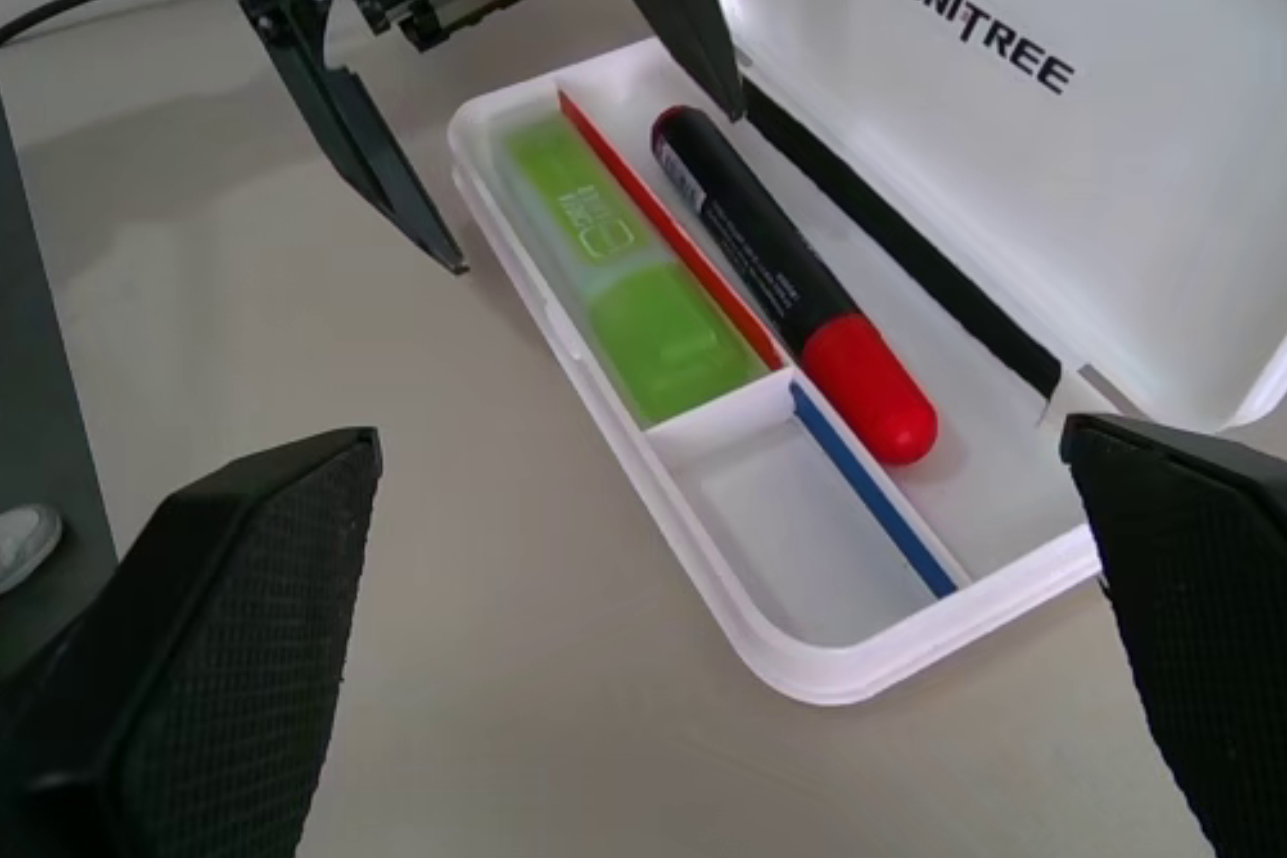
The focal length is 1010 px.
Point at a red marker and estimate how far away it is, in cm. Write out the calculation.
Location: (787, 278)
Edge pixels: (763, 309), (823, 261)
Span in pixels = sqrt((823 - 763)^2 + (309 - 261)^2) = 77 px
Real span ≈ 1.8 cm
Depth = focal length * real span / span in pixels = 1010 * 1.8 / 77 = 23.6 cm
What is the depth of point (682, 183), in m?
0.27
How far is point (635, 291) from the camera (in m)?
0.25
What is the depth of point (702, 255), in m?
0.24
